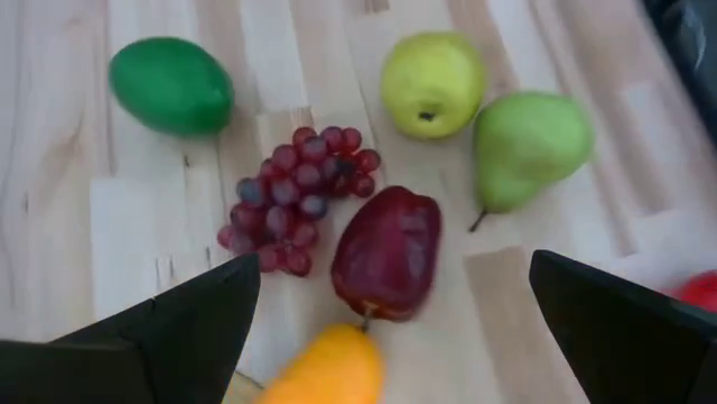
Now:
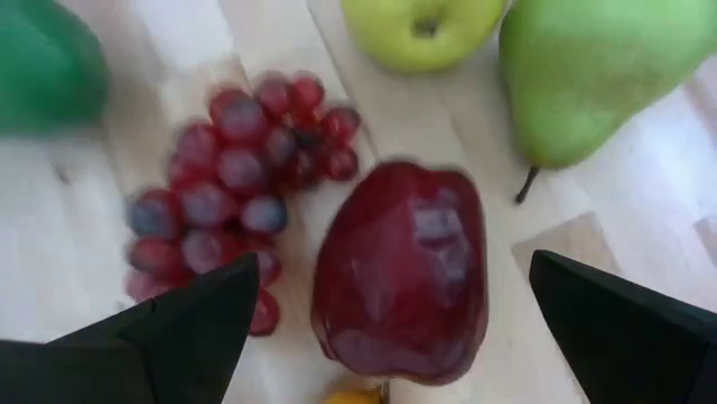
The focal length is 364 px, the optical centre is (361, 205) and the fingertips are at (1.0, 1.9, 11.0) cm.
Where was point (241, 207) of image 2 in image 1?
[301, 198]
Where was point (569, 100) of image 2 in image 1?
[507, 172]
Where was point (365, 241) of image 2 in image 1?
[372, 226]
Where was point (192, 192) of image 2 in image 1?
[278, 182]
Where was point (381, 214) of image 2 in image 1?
[382, 215]
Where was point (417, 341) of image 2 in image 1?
[390, 283]
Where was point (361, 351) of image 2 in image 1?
[359, 283]
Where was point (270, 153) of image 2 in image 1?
[325, 170]
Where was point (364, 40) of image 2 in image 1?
[391, 114]
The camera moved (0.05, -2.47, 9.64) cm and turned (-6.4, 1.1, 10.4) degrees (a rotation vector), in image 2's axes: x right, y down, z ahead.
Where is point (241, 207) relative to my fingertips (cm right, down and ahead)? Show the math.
Same point in image 1: (301, 198)
Lens distortion: small
Corrected for the turn = (301, 198) rotated by (6.4, -1.1, -10.4) degrees = (289, 169)
Parallax in x = 289 - 241 = 48 px
Pixels from centre = 289 - 361 = -72 px
Depth = (focal length * move right - pixels from centre * move ahead) / parallax = (364 * 0.05 - (-72) * 9.64) / 48 = (18.2 - (-694.08)) / 48 = 712.28 / 48 = 14.8 cm
Right of the camera = (x - centre x) * depth / focal length = (241 - 361) * 14.8 / 364 = -4.9 cm
Down from the camera = (y - centre y) * depth / focal length = (207 - 205) * 14.8 / 364 = 0.1 cm
From the fingertips = (right, down, depth) - fingertips = (-4.9, 0.1, 14.8) - (1.0, 1.9, 11.0) = (-5.9, -1.8, 3.8) cm
Between the fingers? no
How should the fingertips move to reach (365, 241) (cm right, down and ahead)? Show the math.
Same point in image 1: (372, 226)
Lens distortion: small
Corrected for the turn = (372, 226) rotated by (6.4, -1.1, -10.4) degrees = (365, 184)
Parallax in y = 184 - 241 = -57 px
Pixels from centre = 184 - 205 = -21 px
Depth = (focal length * move down - pixels from centre * move ahead) / parallax = (364 * (-2.47) - (-21) * 9.64) / (-57) = (-899.08 - (-202.44)) / (-57) = -696.64 / (-57) = 12.2 cm
Right of the camera = (x - centre x) * depth / focal length = (365 - 361) * 12.2 / 364 = 0.1 cm
Down from the camera = (y - centre y) * depth / focal length = (241 - 205) * 12.2 / 364 = 1.2 cm
From the fingertips = (right, down, depth) - fingertips = (0.1, 1.2, 12.2) - (1.0, 1.9, 11.0) = (-0.9, -0.7, 1.2) cm
Between the fingers? maybe
